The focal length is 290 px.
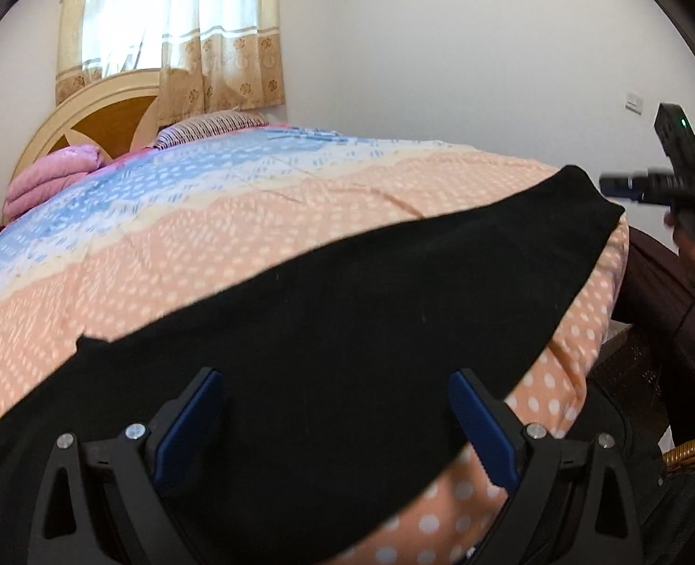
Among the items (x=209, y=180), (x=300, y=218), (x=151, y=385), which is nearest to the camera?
(x=151, y=385)

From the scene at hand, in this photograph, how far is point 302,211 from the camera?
0.305 m

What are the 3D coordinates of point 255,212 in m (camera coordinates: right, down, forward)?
(-0.107, -0.082, 0.318)

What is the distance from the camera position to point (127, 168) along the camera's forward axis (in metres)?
0.781

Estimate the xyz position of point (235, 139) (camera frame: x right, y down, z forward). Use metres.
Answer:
(-0.434, -0.569, 0.969)

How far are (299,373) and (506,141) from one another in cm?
149.4

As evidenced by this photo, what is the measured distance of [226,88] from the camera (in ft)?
4.412

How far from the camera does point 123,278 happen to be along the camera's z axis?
0.711 ft

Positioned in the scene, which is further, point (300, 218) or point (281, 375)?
point (300, 218)

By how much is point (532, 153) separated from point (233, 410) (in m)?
1.499

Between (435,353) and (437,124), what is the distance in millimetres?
1640

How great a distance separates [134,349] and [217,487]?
92mm

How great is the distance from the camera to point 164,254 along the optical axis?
9.66 inches

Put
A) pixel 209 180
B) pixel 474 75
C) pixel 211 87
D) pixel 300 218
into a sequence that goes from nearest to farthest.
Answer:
1. pixel 300 218
2. pixel 209 180
3. pixel 474 75
4. pixel 211 87

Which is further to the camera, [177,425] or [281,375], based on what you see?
[281,375]

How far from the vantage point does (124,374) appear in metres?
0.114

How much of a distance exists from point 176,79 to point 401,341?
1.834 metres

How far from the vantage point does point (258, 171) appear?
0.495 meters

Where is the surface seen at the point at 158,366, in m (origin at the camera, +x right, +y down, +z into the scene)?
(-0.099, 0.044, 0.122)

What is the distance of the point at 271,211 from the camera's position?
1.033ft

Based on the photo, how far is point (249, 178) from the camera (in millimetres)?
459

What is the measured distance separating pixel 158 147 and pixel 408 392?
5.099 feet

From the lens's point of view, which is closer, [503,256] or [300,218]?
[503,256]
